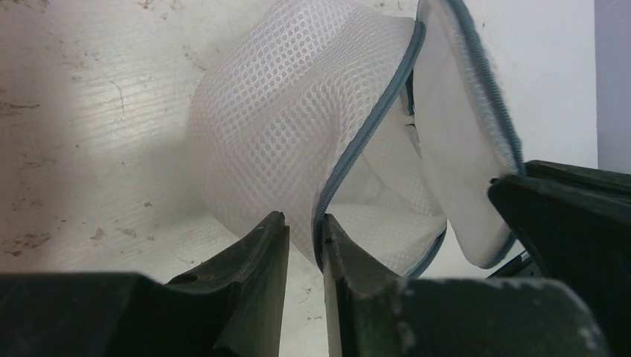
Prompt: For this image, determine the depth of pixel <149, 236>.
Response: 212 millimetres.

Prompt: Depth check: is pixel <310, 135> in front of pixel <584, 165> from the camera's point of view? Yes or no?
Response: Yes.

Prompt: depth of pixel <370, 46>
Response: 151 millimetres.

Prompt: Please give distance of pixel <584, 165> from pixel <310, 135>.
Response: 496 millimetres.

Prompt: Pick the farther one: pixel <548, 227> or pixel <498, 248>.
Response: Pixel <498, 248>.

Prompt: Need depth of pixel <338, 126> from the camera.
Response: 145 millimetres.

